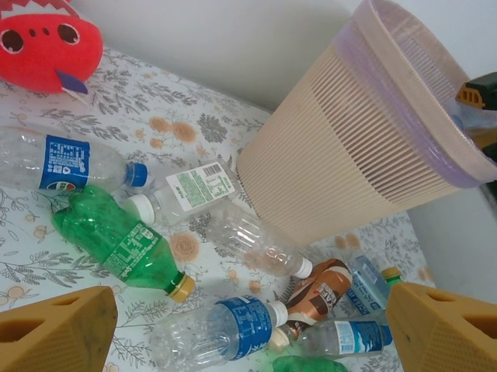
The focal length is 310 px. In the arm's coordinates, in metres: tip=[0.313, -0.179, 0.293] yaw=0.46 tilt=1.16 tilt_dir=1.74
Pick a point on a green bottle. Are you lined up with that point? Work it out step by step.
Green bottle: at (116, 237)
Where the gripper would land if it went straight down: (89, 370)
Error right in the image ≈ -0.014 m (measured parallel to the ground, though from here the point appears right of the landing spot)
Error up in the image ≈ 0.111 m
Image right, in the arm's axes = (cos(yaw), sin(yaw)) = (cos(0.46), sin(0.46)) = (0.896, 0.444)
Image up, in the arm's axes = (-sin(yaw), cos(yaw)) = (-0.444, 0.896)
Move = error right × image right + error up × image up = -0.014 × (0.896, 0.444) + 0.111 × (-0.444, 0.896) = (-0.062, 0.093) m
New position = tip + move = (0.313, -0.179) + (-0.062, 0.093) = (0.251, -0.086) m
Distance to move = √((-0.062)² + 0.093²) = 0.112 m
Lined up (within 0.02 m)? 0.112 ≥ 0.02, so no
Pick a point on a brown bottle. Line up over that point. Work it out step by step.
Brown bottle: at (322, 287)
Where the gripper would land if it went straight down: (89, 370)
Error right in the image ≈ 0.267 m
Error up in the image ≈ 0.110 m
Image right, in the arm's axes = (cos(yaw), sin(yaw)) = (cos(0.46), sin(0.46)) = (0.896, 0.444)
Image up, in the arm's axes = (-sin(yaw), cos(yaw)) = (-0.444, 0.896)
Move = error right × image right + error up × image up = 0.267 × (0.896, 0.444) + 0.110 × (-0.444, 0.896) = (0.190, 0.217) m
New position = tip + move = (0.313, -0.179) + (0.190, 0.217) = (0.503, 0.038) m
Distance to move = √(0.190² + 0.217²) = 0.288 m
Lined up before moving (within 0.02 m)? 0.288 ≥ 0.02, so no
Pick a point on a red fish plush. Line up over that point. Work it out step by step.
Red fish plush: at (46, 39)
Where the gripper would land if it went straight down: (89, 370)
Error right in the image ≈ -0.146 m
Error up in the image ≈ 0.304 m
Image right, in the arm's axes = (cos(yaw), sin(yaw)) = (cos(0.46), sin(0.46)) = (0.896, 0.444)
Image up, in the arm's axes = (-sin(yaw), cos(yaw)) = (-0.444, 0.896)
Move = error right × image right + error up × image up = -0.146 × (0.896, 0.444) + 0.304 × (-0.444, 0.896) = (-0.266, 0.208) m
New position = tip + move = (0.313, -0.179) + (-0.266, 0.208) = (0.047, 0.029) m
Distance to move = √((-0.266)² + 0.208²) = 0.338 m
Lined up before moving (within 0.02 m)? 0.338 ≥ 0.02, so no
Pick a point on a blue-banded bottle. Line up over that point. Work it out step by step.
Blue-banded bottle: at (66, 163)
Where the gripper would land if it went straight down: (89, 370)
Error right in the image ≈ -0.082 m
Error up in the image ≈ 0.177 m
Image right, in the arm's axes = (cos(yaw), sin(yaw)) = (cos(0.46), sin(0.46)) = (0.896, 0.444)
Image up, in the arm's axes = (-sin(yaw), cos(yaw)) = (-0.444, 0.896)
Move = error right × image right + error up × image up = -0.082 × (0.896, 0.444) + 0.177 × (-0.444, 0.896) = (-0.152, 0.122) m
New position = tip + move = (0.313, -0.179) + (-0.152, 0.122) = (0.161, -0.057) m
Distance to move = √((-0.152)² + 0.122²) = 0.195 m
Lined up before moving (within 0.02 m)? 0.195 ≥ 0.02, so no
